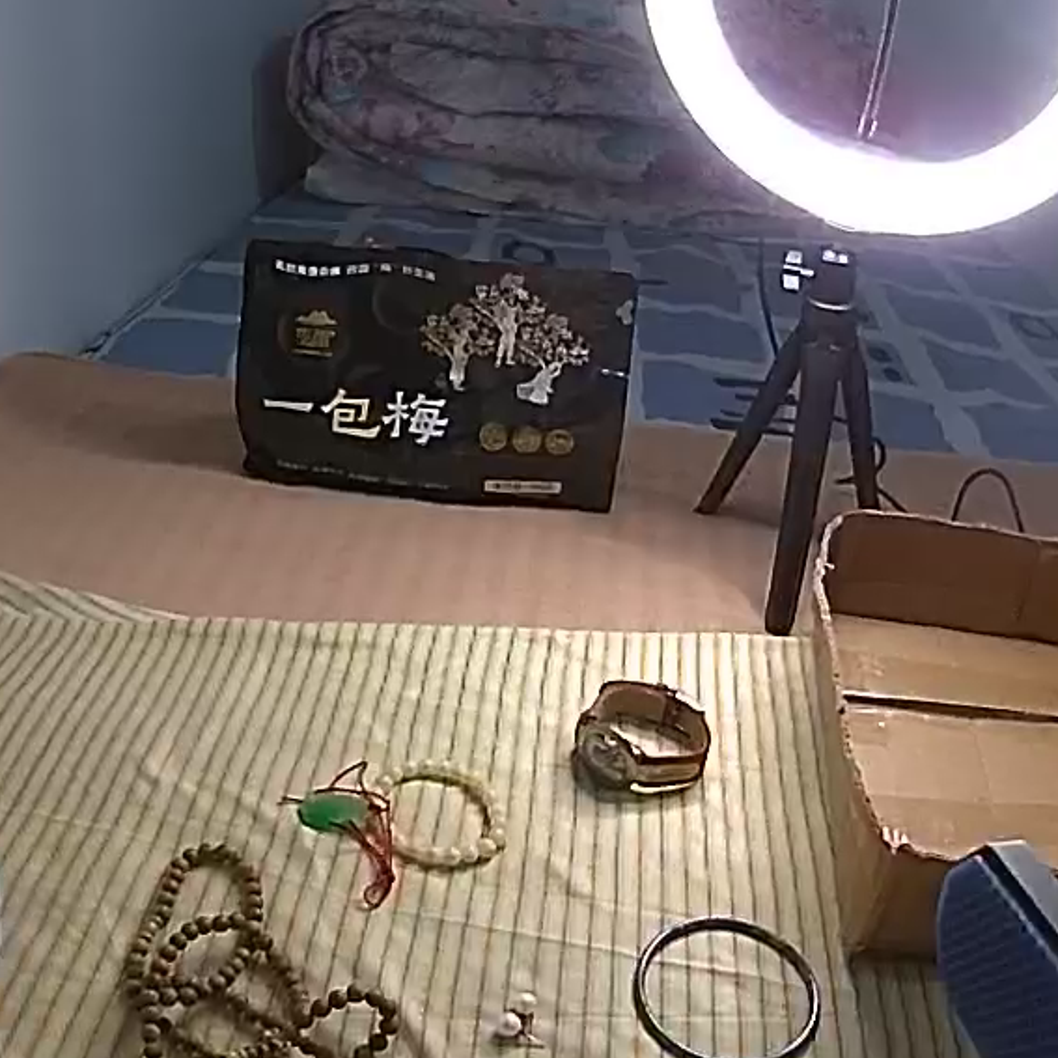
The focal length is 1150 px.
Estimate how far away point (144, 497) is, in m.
0.671
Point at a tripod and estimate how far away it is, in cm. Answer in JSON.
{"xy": [820, 362], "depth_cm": 58.4}
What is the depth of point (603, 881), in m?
0.428
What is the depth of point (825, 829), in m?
0.457
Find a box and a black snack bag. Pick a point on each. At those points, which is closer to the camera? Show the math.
Box: pixel (995, 682), depth: about 53.9 cm
Black snack bag: pixel (394, 370), depth: about 66.7 cm
Comparison: 53.9 < 66.7
Closer: box
